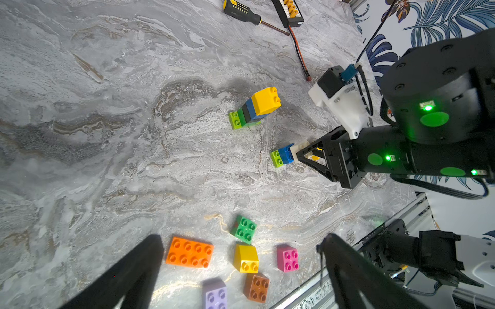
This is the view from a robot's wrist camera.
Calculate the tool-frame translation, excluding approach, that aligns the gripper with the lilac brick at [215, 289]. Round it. Aligning the claw with the lilac brick at [215, 289] in the gripper's frame takes 4 centimetres to the left and 20 centimetres down.
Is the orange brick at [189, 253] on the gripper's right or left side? left
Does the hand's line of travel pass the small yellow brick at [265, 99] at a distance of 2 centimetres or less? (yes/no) No.
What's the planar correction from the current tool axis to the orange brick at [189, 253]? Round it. To center the orange brick at [189, 253] on the tool axis, the gripper moves 8 centimetres to the left and 16 centimetres down.
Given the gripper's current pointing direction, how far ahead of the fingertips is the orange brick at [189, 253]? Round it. Approximately 10 centimetres.
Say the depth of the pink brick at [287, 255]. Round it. The pink brick at [287, 255] sits about 31 centimetres away.
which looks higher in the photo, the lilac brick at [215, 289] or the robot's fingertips The robot's fingertips are higher in the photo.
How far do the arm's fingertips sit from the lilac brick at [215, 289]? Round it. 21 centimetres away.
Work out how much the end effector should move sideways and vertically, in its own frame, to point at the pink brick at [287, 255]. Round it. To line the gripper up with the pink brick at [287, 255] in its own frame, it should move 8 centimetres to the right and 22 centimetres down.
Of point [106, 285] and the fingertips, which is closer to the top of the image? The fingertips are closer to the top edge than point [106, 285].
